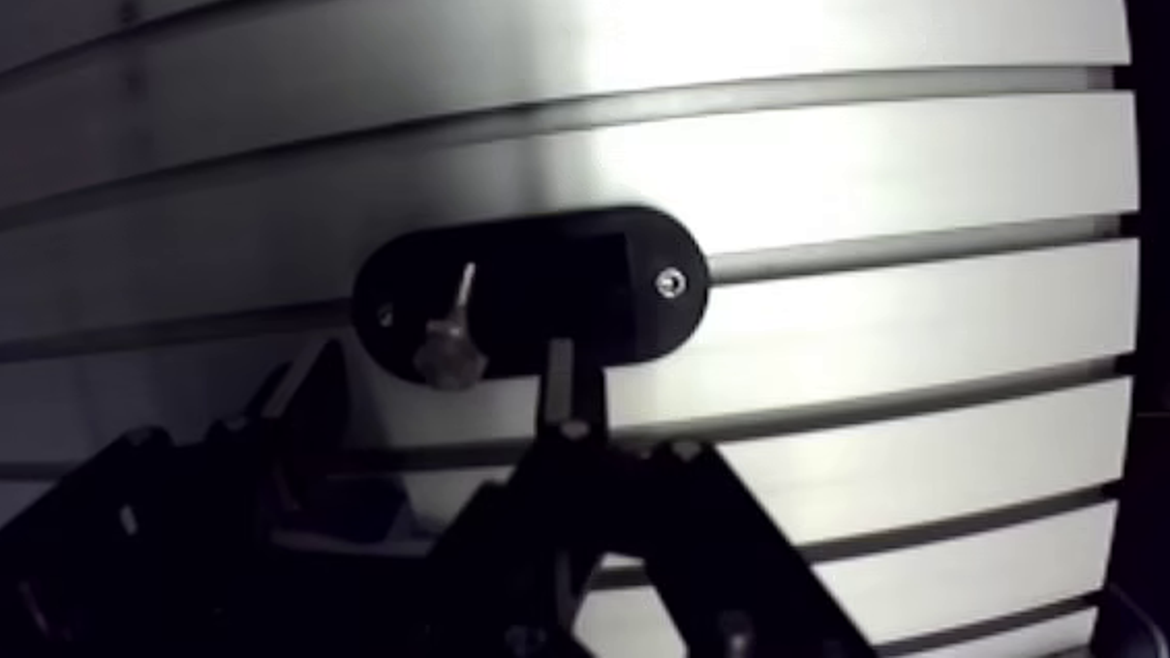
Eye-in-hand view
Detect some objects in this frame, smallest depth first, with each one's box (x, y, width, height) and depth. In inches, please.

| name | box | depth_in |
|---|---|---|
| metal key | [413, 263, 75, 128] | 7.3 |
| black oval lock plate | [351, 207, 358, 176] | 8.6 |

